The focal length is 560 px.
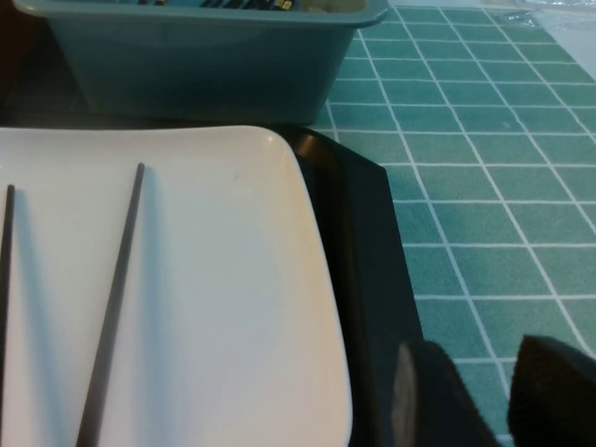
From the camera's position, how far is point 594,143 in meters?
0.433

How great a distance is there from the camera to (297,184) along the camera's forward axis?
327 mm

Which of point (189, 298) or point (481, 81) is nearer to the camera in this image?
point (189, 298)

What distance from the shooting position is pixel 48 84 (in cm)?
40.8

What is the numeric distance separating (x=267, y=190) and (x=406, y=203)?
90 mm

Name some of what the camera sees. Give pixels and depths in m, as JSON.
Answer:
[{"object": "green checked tablecloth", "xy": [518, 205], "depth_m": 0.368}, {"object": "blue tub", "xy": [213, 67], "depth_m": 0.364}, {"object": "big white plate", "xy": [238, 279], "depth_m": 0.287}, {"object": "black tray", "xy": [362, 248], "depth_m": 0.282}]

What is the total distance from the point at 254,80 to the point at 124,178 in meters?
0.109

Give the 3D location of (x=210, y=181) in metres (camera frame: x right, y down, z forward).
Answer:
(-0.053, -0.025, 0.340)

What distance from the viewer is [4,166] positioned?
32.8 centimetres

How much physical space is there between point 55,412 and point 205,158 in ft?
0.587

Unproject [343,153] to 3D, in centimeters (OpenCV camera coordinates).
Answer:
(2.8, -4.3, 34.8)

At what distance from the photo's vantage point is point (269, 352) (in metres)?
0.257

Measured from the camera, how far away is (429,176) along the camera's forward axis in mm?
384

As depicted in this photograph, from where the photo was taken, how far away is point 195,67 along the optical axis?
1.187ft

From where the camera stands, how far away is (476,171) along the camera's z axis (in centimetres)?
39.2

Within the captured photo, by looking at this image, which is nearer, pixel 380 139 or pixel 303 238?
pixel 303 238

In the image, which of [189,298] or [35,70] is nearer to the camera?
[189,298]

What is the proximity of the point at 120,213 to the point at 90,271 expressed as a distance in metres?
0.046
